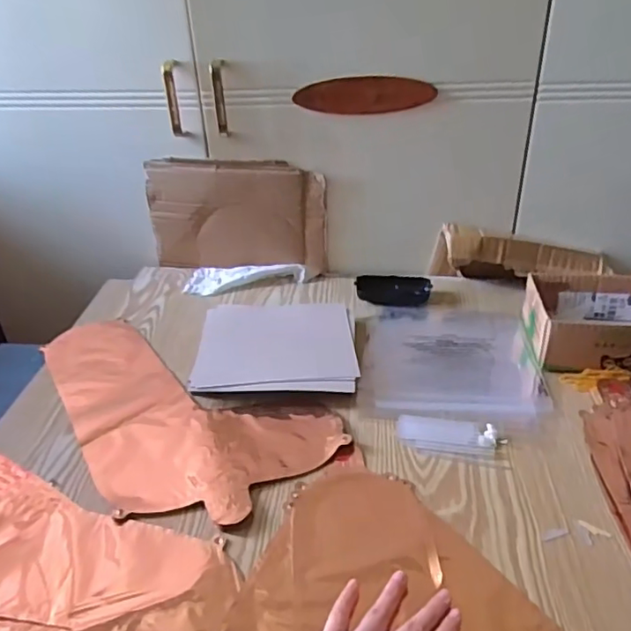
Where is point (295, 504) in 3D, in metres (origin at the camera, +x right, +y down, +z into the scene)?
(-0.019, 0.182, 0.547)

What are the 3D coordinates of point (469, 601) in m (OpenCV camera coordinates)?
(0.124, 0.230, 0.456)

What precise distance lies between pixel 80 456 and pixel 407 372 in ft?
1.285

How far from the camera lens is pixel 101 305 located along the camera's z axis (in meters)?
0.880

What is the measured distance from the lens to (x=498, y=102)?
0.794 meters

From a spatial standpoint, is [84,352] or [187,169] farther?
[187,169]

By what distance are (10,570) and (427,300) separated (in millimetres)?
628

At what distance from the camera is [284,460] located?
0.590 m

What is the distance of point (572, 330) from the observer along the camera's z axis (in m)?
0.674

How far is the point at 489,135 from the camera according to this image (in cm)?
81.8

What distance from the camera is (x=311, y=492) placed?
557mm

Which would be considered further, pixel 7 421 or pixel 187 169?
pixel 187 169

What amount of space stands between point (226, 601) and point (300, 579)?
0.208 feet

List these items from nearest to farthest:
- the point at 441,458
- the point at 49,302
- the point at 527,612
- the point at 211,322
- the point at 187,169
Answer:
the point at 527,612 < the point at 441,458 < the point at 211,322 < the point at 187,169 < the point at 49,302

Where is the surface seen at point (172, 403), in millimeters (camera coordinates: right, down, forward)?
(-171, 104, 676)

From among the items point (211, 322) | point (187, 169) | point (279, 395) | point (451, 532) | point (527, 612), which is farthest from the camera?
point (187, 169)

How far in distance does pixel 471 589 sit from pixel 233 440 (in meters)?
0.280

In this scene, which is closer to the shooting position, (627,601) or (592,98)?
(627,601)

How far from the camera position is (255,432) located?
2.049 ft

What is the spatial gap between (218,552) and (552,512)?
30.9cm

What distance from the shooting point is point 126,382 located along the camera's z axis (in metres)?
0.721

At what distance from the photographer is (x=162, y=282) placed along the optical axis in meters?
0.931

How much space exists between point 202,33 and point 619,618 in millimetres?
809
